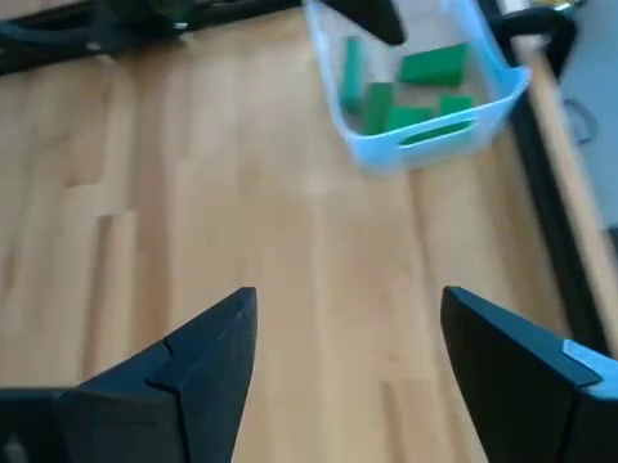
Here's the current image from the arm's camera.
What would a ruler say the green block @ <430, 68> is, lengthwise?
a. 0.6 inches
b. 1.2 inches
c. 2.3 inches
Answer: c
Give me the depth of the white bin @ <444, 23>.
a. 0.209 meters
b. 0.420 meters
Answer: b
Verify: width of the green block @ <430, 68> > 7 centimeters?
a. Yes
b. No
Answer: b
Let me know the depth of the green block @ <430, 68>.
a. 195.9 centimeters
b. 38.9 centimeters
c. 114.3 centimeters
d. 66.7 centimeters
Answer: b
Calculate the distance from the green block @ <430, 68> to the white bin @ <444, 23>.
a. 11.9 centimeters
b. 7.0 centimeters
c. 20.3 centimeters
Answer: b
